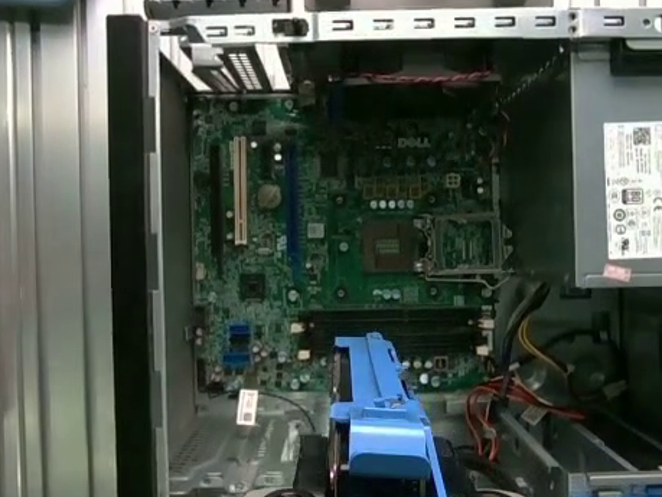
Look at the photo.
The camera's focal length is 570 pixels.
The grey power-supply box at pixel (642, 187) lies at roughly 0.319 metres from the camera.
Relative to the camera, the bracket at pixel (375, 445) sits at a depth of 0.122 metres.
The estimated depth of the surface at (382, 412) from the camera is 0.142 metres.
The depth of the surface at (183, 321) exceeds that of the surface at (160, 290) by 0.129 metres.
From the look of it, the surface at (289, 92) is 0.461 metres from the camera.
In camera coordinates, the surface at (613, 128) has a depth of 0.319 metres.
The distance of the bracket at pixel (375, 445) from the surface at (382, 412) is about 0.020 metres.
Between the surface at (522, 232) and the surface at (46, 192), the lens is nearest to the surface at (522, 232).
